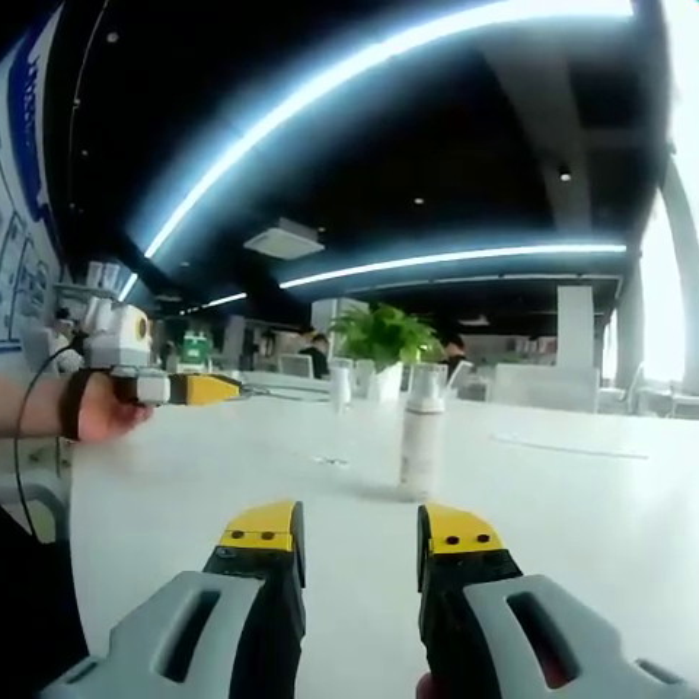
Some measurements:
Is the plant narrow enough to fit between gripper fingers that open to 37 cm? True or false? true
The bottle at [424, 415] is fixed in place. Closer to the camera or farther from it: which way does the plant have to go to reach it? closer
